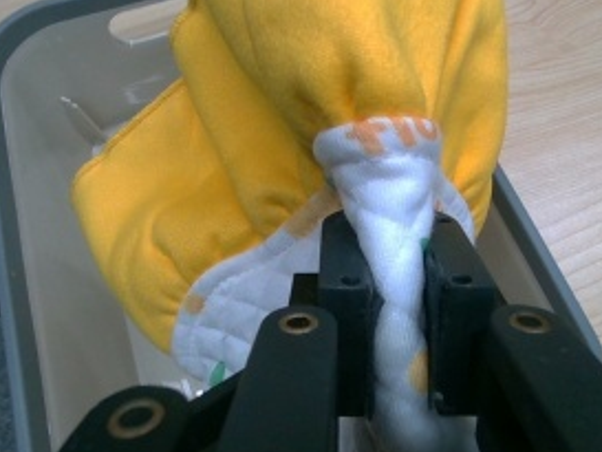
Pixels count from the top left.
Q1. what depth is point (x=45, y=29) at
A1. Point (x=45, y=29) is at a depth of 24.2 cm.

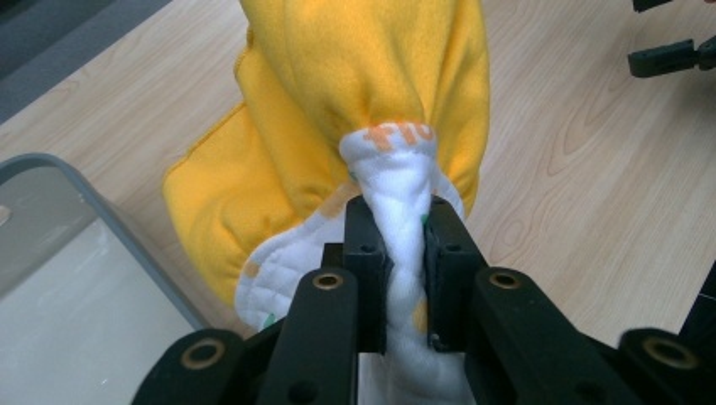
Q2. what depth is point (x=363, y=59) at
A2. Point (x=363, y=59) is at a depth of 8.2 cm.

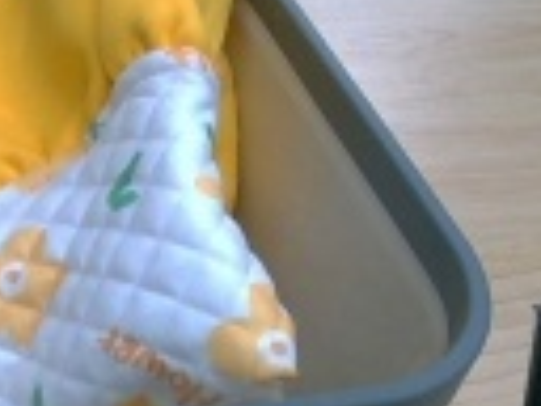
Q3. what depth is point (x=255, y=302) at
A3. Point (x=255, y=302) is at a depth of 19.5 cm.

